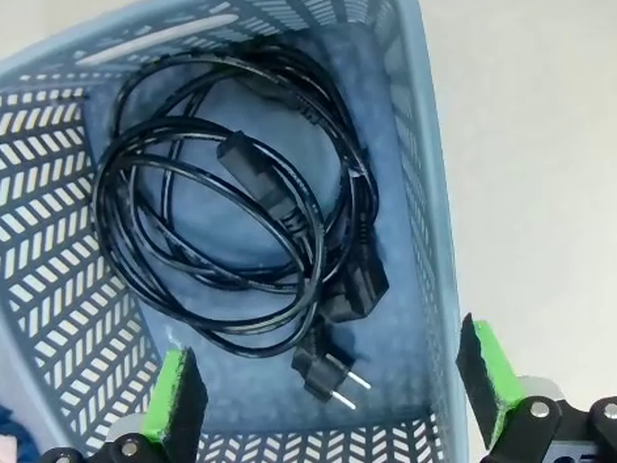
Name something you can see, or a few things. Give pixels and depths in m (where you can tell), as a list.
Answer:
- two-pin plug [336, 371]: 0.318 m
- black cord [235, 202]

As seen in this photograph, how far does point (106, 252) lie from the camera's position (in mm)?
300

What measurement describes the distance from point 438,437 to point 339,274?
0.151m

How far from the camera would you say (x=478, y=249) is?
292mm

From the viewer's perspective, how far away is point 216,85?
27.7 centimetres

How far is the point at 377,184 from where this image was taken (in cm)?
28.3

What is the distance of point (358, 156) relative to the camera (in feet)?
0.857

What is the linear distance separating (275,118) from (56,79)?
0.129 meters

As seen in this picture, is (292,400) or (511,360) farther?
(292,400)

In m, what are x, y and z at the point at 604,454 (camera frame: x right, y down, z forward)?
(0.062, 0.048, 0.080)

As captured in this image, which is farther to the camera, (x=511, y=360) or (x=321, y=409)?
(x=321, y=409)

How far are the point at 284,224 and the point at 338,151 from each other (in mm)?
52

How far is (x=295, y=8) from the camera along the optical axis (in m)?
0.193

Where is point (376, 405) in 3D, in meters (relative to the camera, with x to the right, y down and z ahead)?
(0.051, 0.133, 0.343)

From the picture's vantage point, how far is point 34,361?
227mm

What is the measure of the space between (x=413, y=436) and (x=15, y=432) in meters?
2.186

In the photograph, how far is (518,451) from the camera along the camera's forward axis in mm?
81
